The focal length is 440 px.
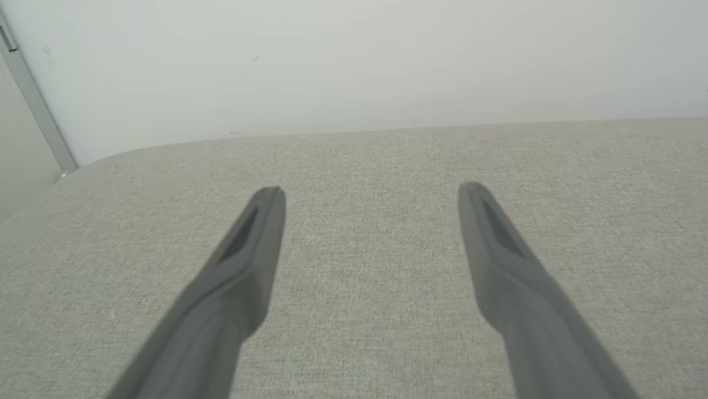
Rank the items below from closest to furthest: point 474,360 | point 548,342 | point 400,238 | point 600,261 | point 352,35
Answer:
point 548,342
point 474,360
point 600,261
point 400,238
point 352,35

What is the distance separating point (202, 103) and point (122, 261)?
406mm

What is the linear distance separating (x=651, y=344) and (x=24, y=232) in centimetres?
47.2

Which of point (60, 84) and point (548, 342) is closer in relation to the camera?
point (548, 342)

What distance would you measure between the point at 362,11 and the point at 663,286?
47.4 centimetres

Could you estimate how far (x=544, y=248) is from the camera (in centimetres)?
27.1

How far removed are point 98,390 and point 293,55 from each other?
483 mm

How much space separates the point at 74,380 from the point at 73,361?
0.049 ft

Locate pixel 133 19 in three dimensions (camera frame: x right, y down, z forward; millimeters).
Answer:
(-306, -251, 617)

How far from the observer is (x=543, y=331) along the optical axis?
6.8 centimetres

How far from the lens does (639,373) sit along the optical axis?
0.650 feet

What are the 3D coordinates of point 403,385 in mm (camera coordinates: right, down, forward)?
(24, 88, 215)

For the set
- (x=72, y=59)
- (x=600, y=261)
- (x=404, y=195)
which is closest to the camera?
(x=600, y=261)

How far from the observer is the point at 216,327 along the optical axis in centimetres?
7.5

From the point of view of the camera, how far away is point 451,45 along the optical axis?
1.876 feet

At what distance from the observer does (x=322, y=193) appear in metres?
0.364

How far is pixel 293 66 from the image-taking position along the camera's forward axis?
0.625 m

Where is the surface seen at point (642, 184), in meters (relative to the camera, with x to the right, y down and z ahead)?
(0.218, -0.011, 0.313)

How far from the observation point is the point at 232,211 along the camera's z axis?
359 mm

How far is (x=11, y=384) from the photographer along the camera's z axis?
0.829ft

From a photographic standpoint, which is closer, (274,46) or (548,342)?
(548,342)

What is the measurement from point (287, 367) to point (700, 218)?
27.8cm

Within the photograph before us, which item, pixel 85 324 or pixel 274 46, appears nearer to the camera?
pixel 85 324
